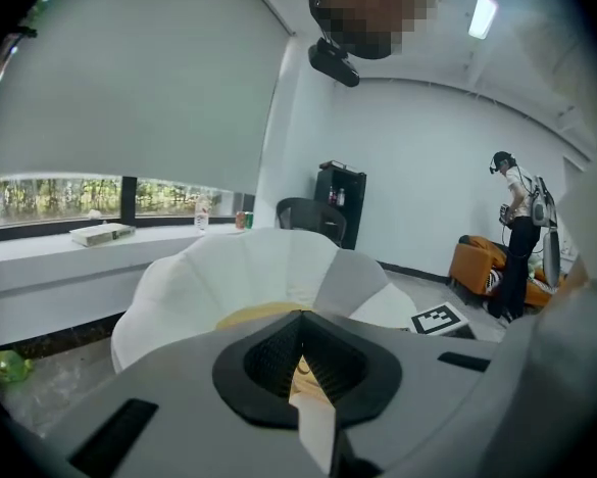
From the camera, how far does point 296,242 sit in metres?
0.770

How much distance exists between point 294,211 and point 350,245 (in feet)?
2.724

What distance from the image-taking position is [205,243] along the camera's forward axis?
565mm

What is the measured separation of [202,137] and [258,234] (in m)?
0.723

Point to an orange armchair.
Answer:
[481,263]

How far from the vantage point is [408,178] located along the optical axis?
62.93 inches

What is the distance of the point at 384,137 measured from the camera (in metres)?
1.621

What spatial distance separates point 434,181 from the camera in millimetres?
1462

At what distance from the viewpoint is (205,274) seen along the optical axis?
1.579 ft

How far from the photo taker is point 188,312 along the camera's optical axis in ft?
1.234

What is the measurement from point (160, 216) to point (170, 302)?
0.721 meters

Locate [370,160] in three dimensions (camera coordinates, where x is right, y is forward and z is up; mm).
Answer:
(947, 1759, 1018)

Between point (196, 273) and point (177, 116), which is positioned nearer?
point (196, 273)

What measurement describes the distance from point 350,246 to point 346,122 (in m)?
1.729

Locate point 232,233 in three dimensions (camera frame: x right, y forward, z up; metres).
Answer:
(-0.398, 0.883, 0.032)

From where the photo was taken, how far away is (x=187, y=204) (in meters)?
0.978

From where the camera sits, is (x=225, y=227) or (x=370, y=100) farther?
(x=370, y=100)

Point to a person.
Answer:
[516, 227]

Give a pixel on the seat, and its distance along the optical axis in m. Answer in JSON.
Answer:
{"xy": [241, 268], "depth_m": 0.612}

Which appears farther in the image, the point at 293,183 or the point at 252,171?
the point at 293,183
